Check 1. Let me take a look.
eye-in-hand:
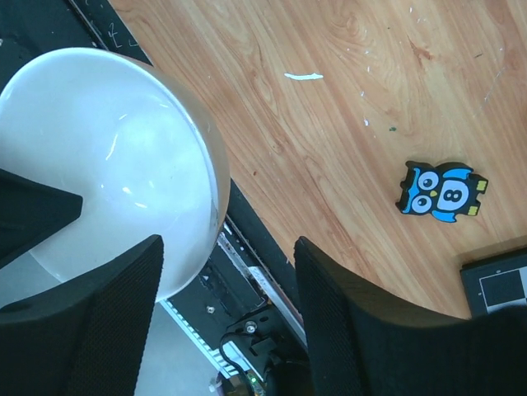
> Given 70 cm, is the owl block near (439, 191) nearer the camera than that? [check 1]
yep
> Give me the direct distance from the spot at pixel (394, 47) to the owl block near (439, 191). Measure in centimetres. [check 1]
13.5
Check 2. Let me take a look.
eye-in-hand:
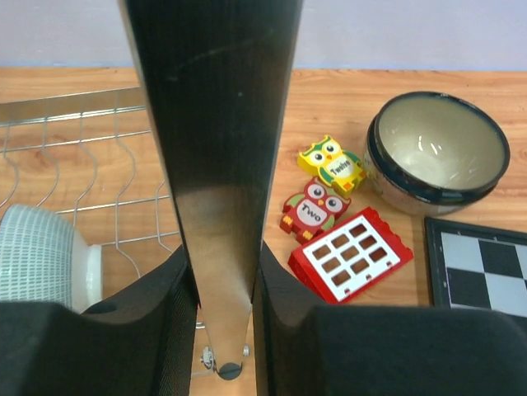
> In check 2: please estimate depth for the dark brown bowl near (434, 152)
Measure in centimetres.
36.8
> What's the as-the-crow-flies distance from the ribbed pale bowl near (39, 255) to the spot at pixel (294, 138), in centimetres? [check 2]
31.1
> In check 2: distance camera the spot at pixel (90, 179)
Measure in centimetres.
39.3
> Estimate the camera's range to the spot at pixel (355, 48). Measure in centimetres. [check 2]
48.8
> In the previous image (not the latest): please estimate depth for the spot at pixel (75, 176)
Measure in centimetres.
18.7
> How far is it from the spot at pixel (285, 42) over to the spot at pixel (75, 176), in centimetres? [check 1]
21.3
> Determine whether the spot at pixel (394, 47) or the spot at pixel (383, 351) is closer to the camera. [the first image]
spot at pixel (383, 351)
